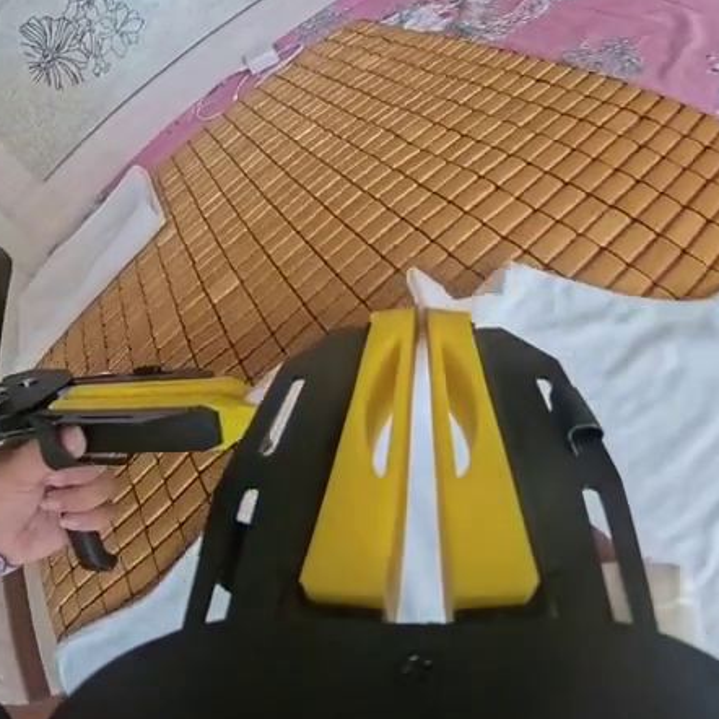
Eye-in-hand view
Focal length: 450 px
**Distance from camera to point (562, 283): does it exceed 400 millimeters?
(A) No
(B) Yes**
A

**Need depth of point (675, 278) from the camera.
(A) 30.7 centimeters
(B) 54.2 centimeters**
A

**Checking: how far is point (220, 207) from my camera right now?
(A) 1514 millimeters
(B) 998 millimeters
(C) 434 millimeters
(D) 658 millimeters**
D

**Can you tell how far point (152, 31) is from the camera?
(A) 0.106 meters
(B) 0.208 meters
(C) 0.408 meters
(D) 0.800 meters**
D

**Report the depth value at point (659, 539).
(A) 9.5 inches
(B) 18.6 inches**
A

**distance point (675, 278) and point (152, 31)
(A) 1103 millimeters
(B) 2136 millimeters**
A

